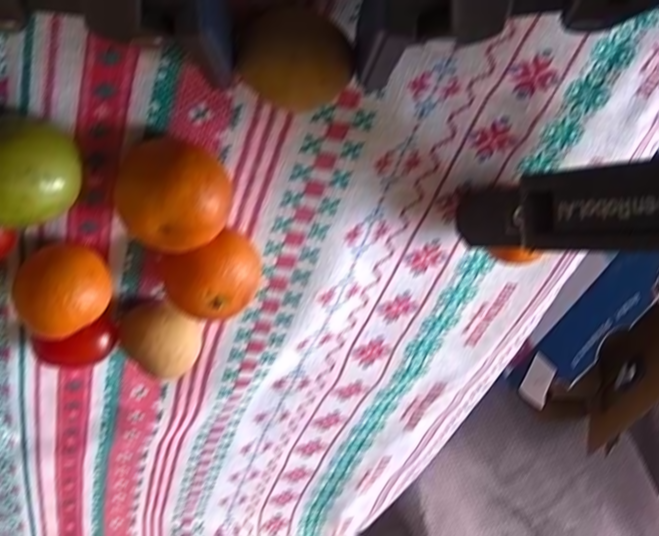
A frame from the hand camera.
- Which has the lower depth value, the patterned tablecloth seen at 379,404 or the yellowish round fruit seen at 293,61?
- The yellowish round fruit.
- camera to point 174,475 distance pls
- 13.0 inches.
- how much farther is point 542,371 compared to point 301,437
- 7.9 inches.
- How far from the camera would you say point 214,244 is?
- 7.9 inches.
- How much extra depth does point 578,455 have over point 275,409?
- 10.7 inches.
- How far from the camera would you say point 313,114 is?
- 7.5 inches.
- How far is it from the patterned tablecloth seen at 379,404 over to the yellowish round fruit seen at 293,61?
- 9.1 inches.
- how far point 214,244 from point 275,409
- 5.1 inches.
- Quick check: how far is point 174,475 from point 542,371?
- 13.1 inches.
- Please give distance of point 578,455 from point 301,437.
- 14.0 inches.
